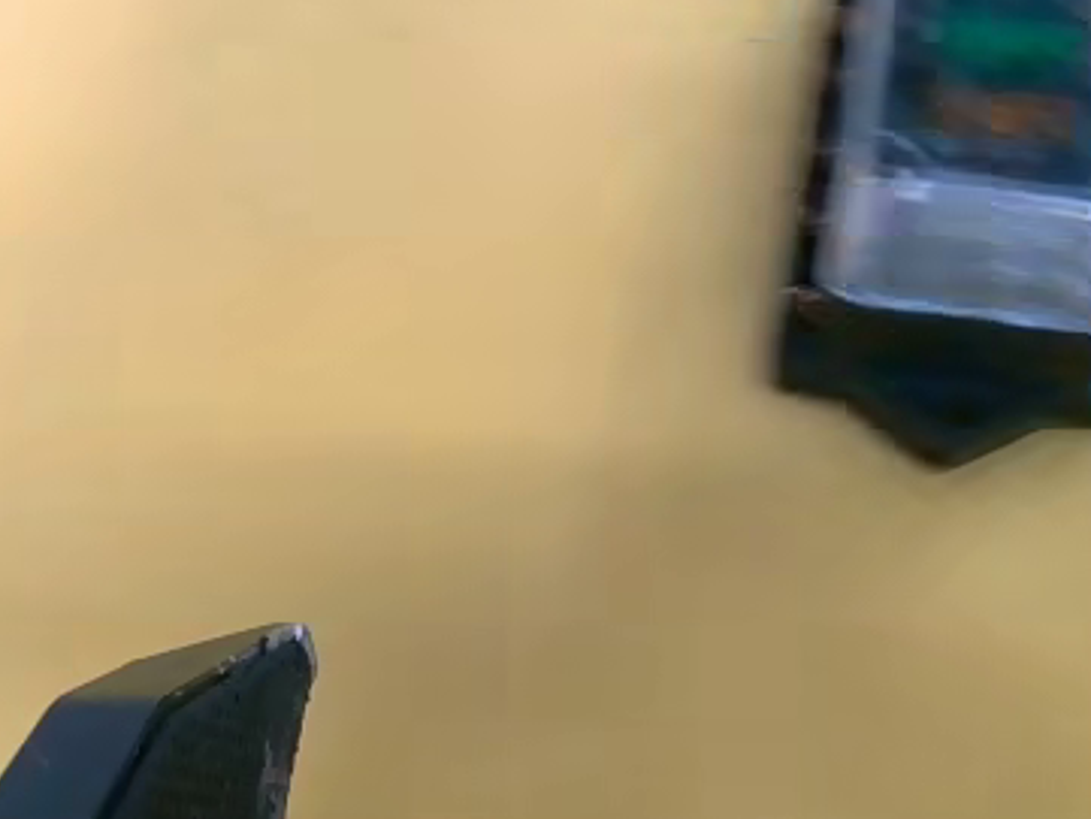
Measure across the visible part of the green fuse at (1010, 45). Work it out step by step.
Actual size ≈ 1.9 cm
Endpoints: (943, 41), (1082, 51)
Size in pixels = sqrt((1082 - 943)^2 + (51 - 41)^2) = 139 px
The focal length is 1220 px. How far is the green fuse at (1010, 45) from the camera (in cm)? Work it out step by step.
Distance from the camera = focal length * actual size / size in pixels = 1220 * 1.9 / 139 = 16.7 cm
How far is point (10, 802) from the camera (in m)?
0.067
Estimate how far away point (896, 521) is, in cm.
17.5
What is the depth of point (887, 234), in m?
0.168
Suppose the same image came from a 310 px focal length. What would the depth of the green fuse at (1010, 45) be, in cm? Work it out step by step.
Distance from the camera = focal length * actual size / size in pixels = 310 * 1.9 / 139 = 4.2 cm
